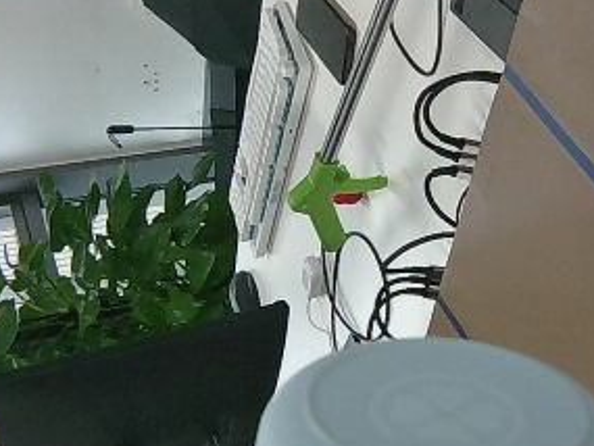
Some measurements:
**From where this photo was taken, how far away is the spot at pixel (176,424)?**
1105mm

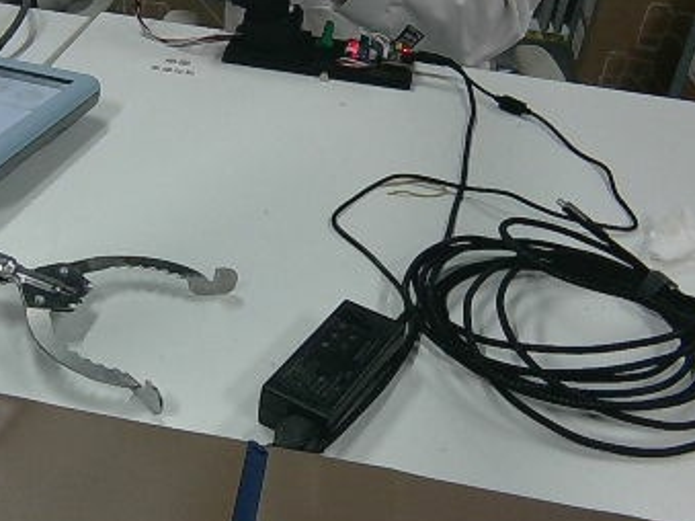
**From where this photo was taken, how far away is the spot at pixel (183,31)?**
1040mm

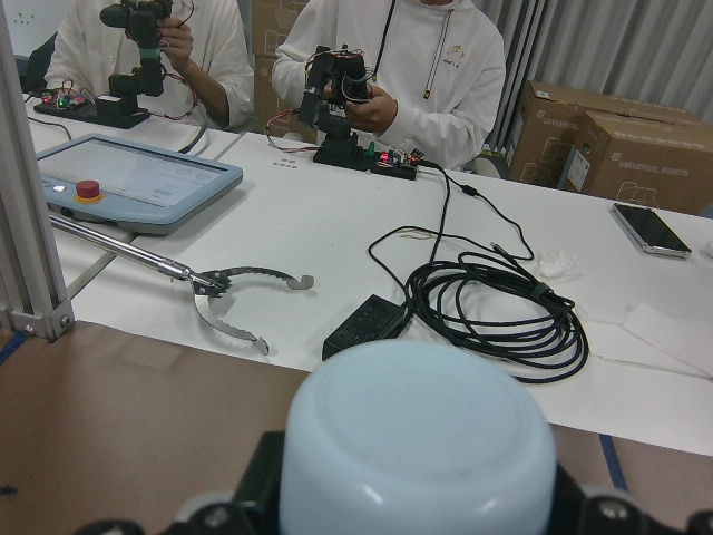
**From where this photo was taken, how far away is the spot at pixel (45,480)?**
328mm

